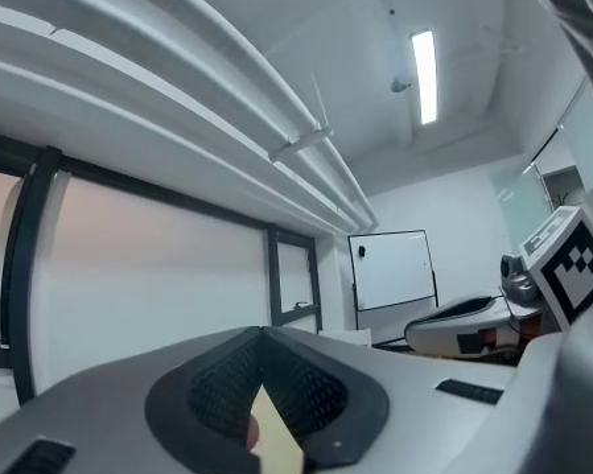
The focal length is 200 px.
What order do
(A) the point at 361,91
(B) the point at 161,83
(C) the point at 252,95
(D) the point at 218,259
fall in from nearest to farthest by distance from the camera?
(B) the point at 161,83
(C) the point at 252,95
(D) the point at 218,259
(A) the point at 361,91

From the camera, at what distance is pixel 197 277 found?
111.7cm

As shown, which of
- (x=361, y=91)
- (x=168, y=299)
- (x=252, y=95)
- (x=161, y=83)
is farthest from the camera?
(x=361, y=91)

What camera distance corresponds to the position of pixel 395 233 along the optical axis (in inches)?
97.33

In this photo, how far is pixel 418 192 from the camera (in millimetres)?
3000

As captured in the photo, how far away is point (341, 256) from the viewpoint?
2.538 meters

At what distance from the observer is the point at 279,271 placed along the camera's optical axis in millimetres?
1754

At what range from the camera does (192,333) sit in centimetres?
100.5

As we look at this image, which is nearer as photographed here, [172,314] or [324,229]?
[172,314]

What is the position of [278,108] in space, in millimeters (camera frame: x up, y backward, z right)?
(584, -804, -69)

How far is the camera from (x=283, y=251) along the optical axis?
1.974 metres

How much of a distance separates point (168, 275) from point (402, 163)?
3647 millimetres

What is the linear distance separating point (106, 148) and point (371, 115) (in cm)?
294.3

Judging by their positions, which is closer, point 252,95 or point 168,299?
point 252,95

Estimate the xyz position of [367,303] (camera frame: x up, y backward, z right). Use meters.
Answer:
(-0.744, -2.187, 0.816)

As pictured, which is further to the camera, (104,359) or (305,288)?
(305,288)

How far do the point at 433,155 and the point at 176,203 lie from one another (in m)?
3.757

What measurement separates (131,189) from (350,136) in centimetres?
293.7

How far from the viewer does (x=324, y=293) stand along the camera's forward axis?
7.843 feet

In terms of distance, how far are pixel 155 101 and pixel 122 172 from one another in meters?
0.400

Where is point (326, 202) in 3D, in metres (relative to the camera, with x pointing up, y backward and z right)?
(0.362, -2.094, 0.325)

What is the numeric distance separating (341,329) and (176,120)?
8.166 ft

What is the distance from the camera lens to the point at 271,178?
1.438 m
